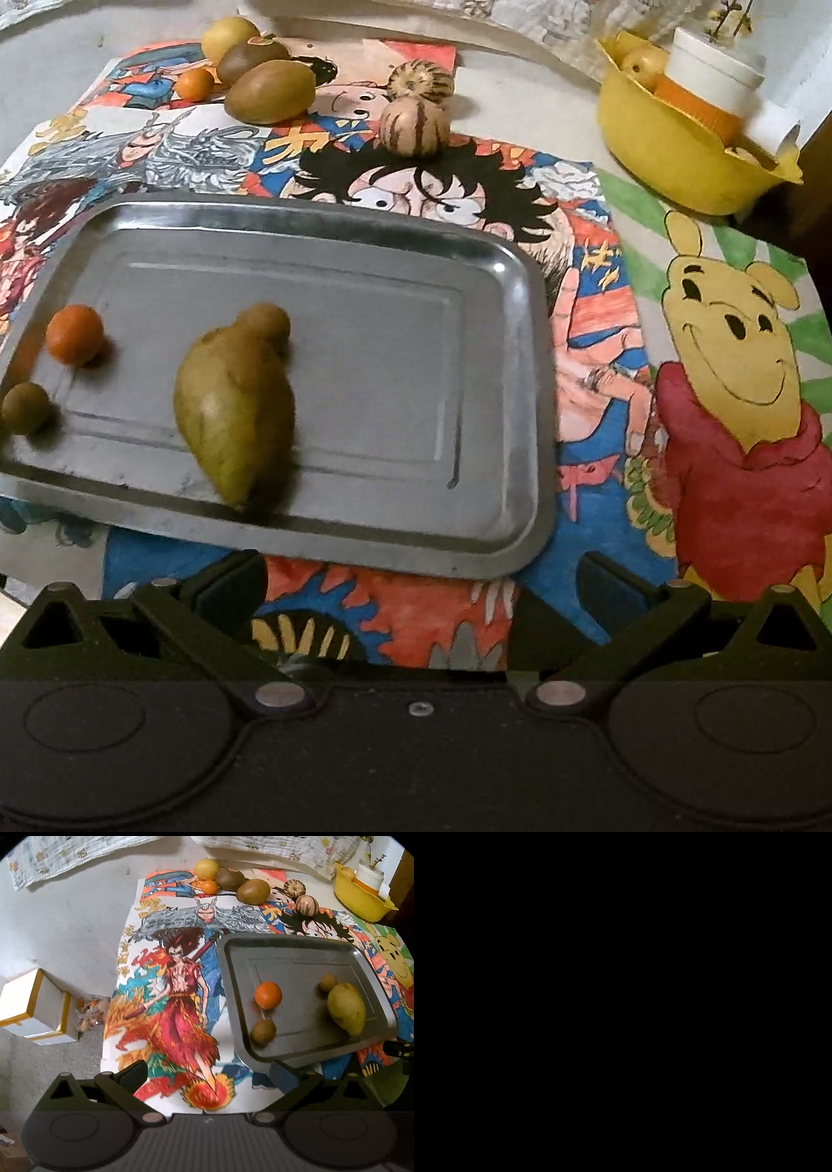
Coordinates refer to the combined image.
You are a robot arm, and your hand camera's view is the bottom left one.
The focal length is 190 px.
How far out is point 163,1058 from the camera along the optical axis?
0.200 m

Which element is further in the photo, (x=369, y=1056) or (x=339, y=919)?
(x=339, y=919)

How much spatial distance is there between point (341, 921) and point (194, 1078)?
46.7 centimetres

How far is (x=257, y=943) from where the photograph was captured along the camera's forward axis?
0.276 metres

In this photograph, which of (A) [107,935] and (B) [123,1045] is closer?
(B) [123,1045]

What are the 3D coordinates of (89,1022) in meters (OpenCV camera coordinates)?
(-0.582, 0.036, 0.803)

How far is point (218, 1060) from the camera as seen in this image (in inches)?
8.18

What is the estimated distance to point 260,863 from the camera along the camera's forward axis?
0.368 meters

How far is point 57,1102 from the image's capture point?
0.178 feet

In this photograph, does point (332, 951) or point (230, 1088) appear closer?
point (230, 1088)

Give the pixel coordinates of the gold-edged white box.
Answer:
[33,1006]

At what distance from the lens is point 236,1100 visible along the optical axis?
18.8cm

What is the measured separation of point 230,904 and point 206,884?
71mm

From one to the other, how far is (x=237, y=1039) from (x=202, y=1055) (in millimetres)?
44

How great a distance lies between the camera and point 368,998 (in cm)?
24.8

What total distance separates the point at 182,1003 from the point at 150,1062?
0.085 metres

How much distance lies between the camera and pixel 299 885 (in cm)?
32.1

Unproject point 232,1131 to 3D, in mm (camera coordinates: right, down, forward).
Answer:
(7, 37, 53)
